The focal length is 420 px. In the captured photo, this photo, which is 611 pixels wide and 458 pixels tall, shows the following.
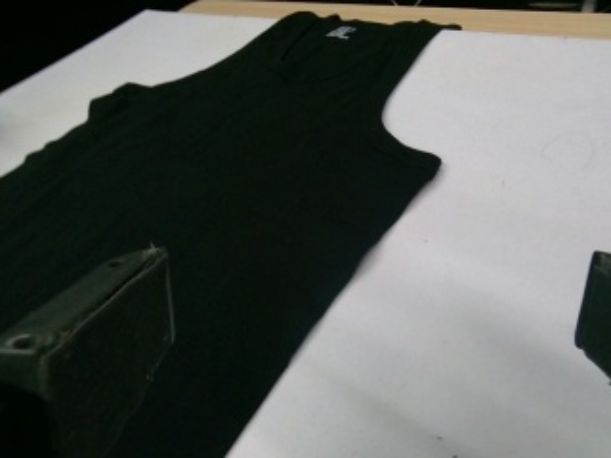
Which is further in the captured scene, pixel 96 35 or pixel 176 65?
pixel 96 35

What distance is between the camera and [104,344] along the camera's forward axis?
2.64 inches

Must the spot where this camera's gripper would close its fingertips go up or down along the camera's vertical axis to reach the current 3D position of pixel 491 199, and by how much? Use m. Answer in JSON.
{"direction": "up", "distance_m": 0.024}

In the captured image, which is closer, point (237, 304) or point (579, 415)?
point (579, 415)

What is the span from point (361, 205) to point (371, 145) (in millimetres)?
57

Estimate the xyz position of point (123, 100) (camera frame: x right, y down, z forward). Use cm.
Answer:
(-18.6, -13.2, 43.6)

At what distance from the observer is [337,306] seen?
211 mm

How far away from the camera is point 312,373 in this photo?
0.626 ft

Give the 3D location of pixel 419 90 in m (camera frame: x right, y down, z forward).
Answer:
(0.091, -0.111, 0.326)

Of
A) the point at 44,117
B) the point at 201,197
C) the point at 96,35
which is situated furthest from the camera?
the point at 96,35

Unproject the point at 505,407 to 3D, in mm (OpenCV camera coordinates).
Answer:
(79, 71, 158)

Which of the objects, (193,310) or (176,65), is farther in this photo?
(176,65)

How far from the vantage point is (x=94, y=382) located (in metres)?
0.064

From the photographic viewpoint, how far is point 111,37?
632mm

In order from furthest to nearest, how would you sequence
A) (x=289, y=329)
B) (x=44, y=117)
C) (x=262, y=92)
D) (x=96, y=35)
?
1. (x=96, y=35)
2. (x=44, y=117)
3. (x=262, y=92)
4. (x=289, y=329)

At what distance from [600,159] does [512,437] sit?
0.561ft

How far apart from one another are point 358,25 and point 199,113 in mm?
193

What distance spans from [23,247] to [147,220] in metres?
0.101

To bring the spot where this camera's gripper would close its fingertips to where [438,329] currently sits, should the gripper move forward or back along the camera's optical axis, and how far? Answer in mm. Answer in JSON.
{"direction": "forward", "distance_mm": 76}

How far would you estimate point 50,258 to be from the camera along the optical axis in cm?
29.4

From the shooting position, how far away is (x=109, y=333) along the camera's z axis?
0.225 feet

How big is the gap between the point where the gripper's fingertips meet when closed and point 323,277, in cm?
11.3

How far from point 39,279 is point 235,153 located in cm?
15.7

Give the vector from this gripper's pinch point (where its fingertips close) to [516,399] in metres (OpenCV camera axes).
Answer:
(0.068, 0.061, 0.047)

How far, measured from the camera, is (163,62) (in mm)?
503

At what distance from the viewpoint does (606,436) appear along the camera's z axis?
0.465 feet

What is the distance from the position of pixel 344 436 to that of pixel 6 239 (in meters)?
0.297
